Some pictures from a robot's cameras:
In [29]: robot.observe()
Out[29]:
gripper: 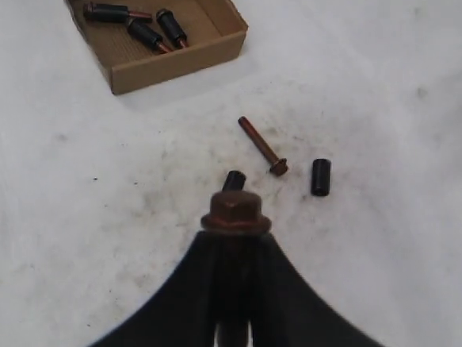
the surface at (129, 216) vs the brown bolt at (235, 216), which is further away the surface at (129, 216)
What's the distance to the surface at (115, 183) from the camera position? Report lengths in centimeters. ~35.4 cm
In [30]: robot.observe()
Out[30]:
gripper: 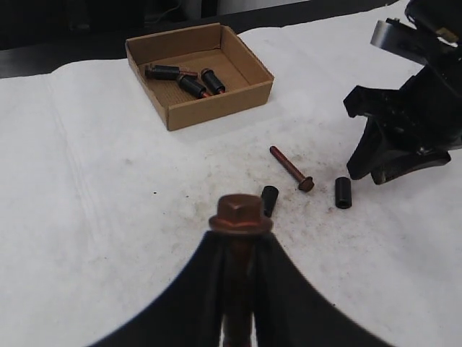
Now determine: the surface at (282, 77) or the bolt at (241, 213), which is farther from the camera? the surface at (282, 77)
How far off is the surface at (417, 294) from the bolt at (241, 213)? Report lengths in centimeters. ~31.9 cm
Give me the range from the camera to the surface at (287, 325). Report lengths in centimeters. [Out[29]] ~7.2 cm
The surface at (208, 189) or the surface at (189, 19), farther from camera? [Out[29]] the surface at (189, 19)
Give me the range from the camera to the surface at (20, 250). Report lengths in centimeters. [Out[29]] ~31.4 cm
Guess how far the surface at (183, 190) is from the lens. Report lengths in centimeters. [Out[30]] ~39.3 cm
